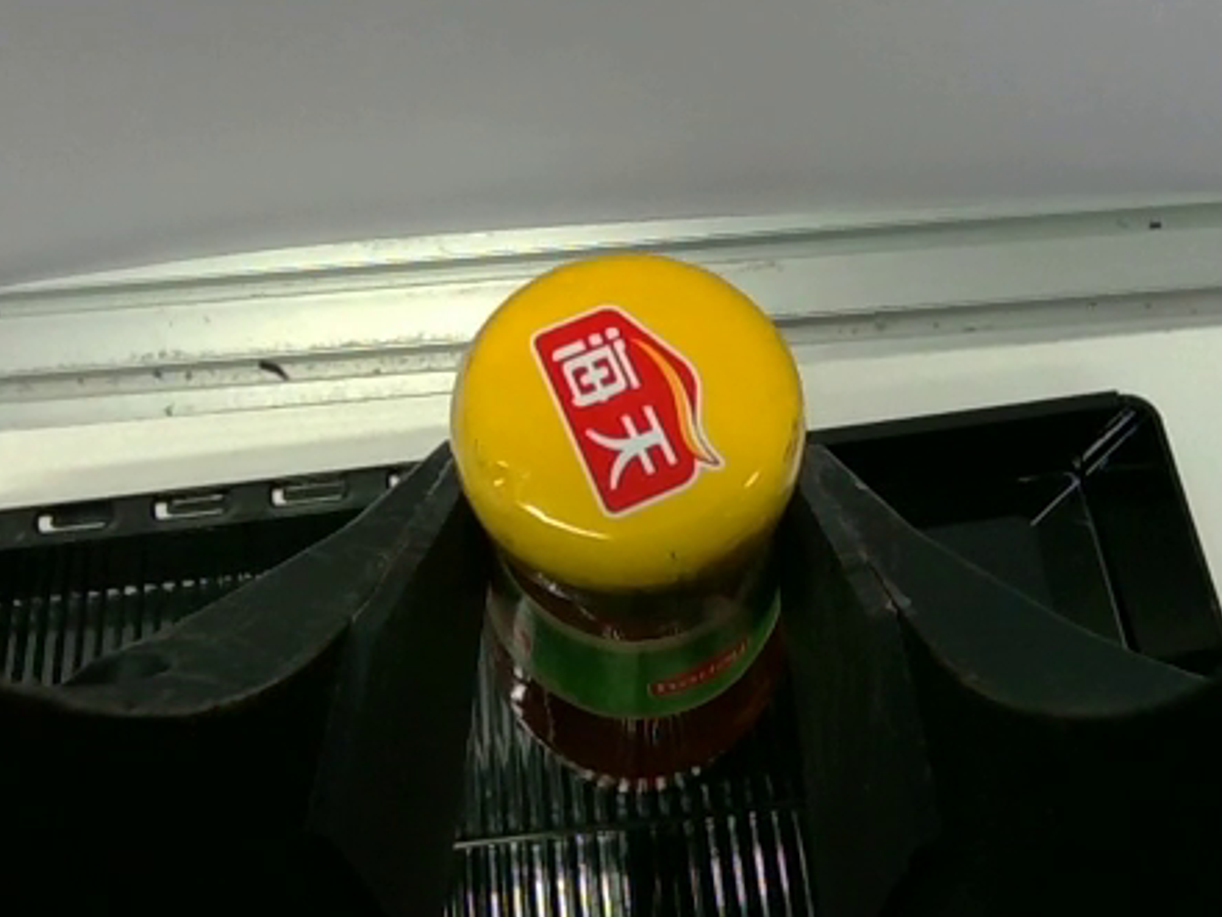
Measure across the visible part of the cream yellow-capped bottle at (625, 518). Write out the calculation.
Real size ≈ 2.8 cm
Opposite edges: (479, 518), (779, 518)
Size in pixels = 779 − 479 = 300 px
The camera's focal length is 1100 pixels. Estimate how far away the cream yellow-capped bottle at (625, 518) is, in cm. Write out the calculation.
Depth = focal length × real size ÷ size in pixels = 1100 × 2.8 ÷ 300 = 10.3 cm
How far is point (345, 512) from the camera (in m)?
0.248
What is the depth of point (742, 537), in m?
0.102
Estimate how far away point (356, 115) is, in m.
0.276
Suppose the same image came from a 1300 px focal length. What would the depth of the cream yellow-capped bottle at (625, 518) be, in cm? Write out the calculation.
Depth = focal length × real size ÷ size in pixels = 1300 × 2.8 ÷ 300 = 12.1 cm
